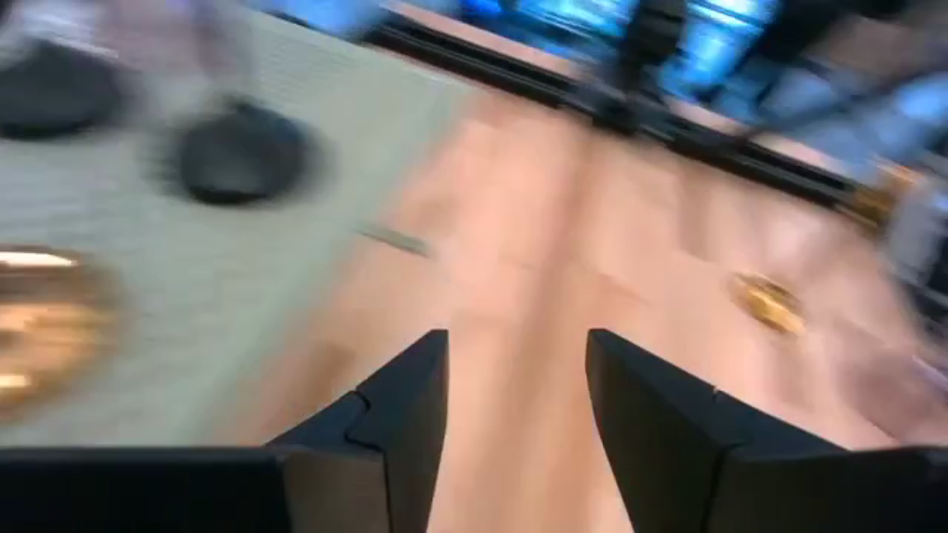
For the fingertips to be even with the gold holder near (57, 290), the arm must advance 54 mm.
Relative to my fingers, the gold holder near (57, 290) is on my left.
